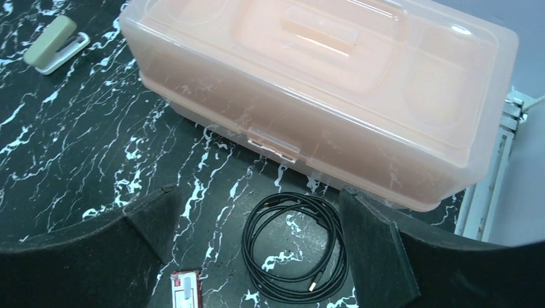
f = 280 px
Along the gripper's pointing direction, would the box seen at (x=355, y=86) lie beyond a 3.2 inches advance? Answer yes or no.
yes
Identify whether the box seen at (x=355, y=86) is left or right of the gripper in the image.
right
